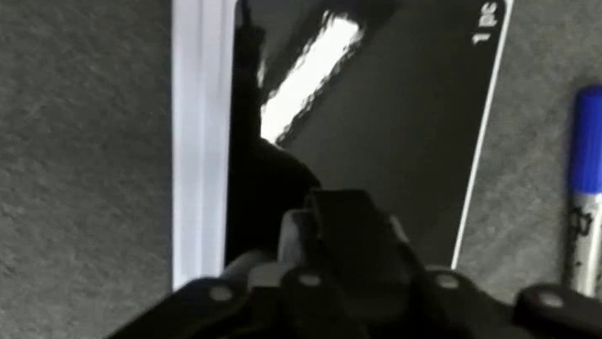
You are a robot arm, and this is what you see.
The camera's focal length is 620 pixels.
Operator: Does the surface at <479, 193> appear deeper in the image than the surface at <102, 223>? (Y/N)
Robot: Y
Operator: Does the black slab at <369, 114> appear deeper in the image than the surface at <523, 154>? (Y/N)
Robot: N
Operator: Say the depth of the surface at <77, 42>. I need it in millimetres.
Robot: Approximately 211 mm
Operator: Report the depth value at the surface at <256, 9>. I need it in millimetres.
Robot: Approximately 210 mm
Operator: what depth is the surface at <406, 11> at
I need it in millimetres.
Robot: Approximately 227 mm
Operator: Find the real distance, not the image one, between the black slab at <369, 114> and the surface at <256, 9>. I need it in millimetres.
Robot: Approximately 60 mm
